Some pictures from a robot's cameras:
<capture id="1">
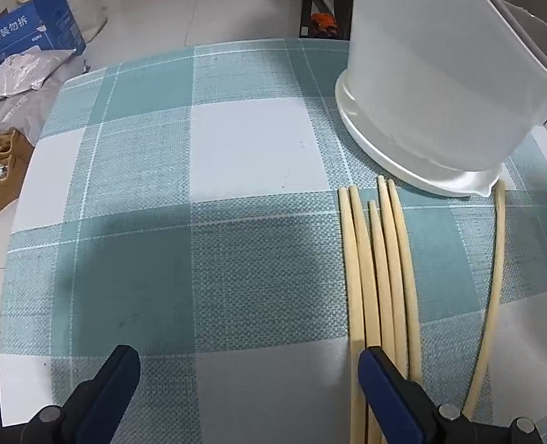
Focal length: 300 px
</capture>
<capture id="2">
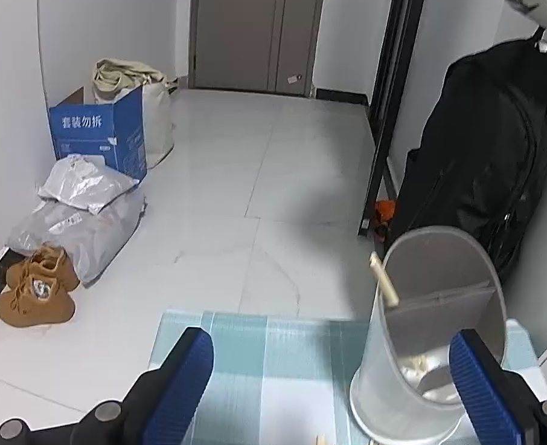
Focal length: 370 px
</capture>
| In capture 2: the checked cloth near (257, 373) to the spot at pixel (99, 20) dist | 156 cm |
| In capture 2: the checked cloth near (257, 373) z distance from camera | 36 cm |
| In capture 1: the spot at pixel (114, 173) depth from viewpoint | 15 cm |
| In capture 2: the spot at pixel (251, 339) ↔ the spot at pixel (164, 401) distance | 32 cm |
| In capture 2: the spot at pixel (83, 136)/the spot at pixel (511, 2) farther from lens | the spot at pixel (83, 136) |
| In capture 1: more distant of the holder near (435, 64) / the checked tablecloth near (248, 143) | the checked tablecloth |
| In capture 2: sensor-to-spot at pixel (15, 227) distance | 99 cm |
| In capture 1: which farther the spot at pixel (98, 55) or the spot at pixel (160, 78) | the spot at pixel (98, 55) |
